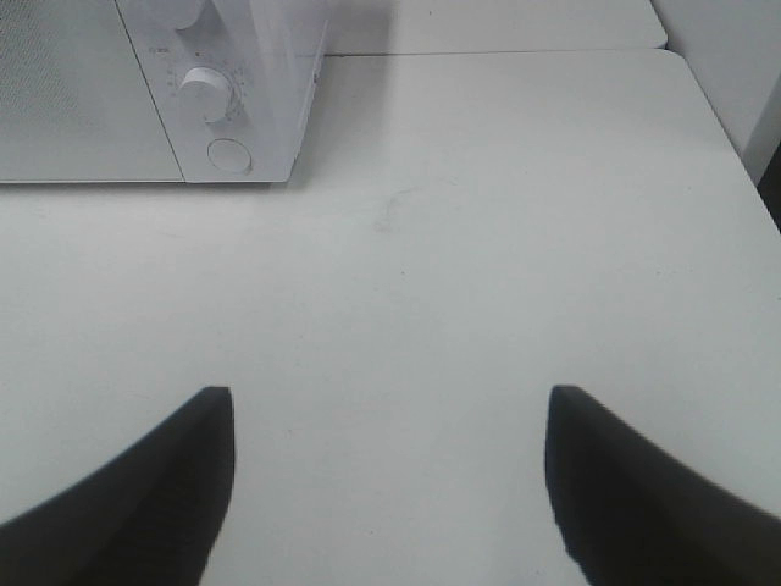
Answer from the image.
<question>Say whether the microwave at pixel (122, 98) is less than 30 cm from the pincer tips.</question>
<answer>No.</answer>
